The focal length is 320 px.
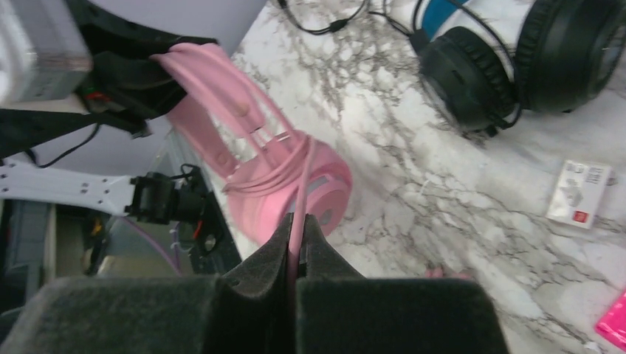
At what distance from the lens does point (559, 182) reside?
0.900 ft

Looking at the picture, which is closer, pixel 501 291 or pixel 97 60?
pixel 97 60

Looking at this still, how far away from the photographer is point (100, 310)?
3.2 centimetres

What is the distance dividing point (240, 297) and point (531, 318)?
328 mm

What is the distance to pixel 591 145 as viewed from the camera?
278mm

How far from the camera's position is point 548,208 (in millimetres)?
288

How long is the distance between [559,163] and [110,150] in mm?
883

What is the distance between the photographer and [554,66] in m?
0.23

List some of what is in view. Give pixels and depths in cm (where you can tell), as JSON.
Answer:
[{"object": "thin pink cable", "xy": [300, 188]}, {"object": "black headphones", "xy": [517, 66], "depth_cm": 25.4}]

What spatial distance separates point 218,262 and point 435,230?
1.303 ft

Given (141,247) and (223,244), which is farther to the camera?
(141,247)

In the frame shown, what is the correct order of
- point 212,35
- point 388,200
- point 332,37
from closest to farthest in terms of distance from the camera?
point 388,200 < point 332,37 < point 212,35

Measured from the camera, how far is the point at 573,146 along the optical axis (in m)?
0.29

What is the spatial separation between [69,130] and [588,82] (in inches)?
15.09

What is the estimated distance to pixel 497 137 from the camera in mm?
328

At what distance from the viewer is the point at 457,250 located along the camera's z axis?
331mm

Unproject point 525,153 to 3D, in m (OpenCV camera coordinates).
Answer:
(0.205, -0.025, 0.309)

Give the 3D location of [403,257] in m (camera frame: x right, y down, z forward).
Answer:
(0.101, 0.090, 0.365)
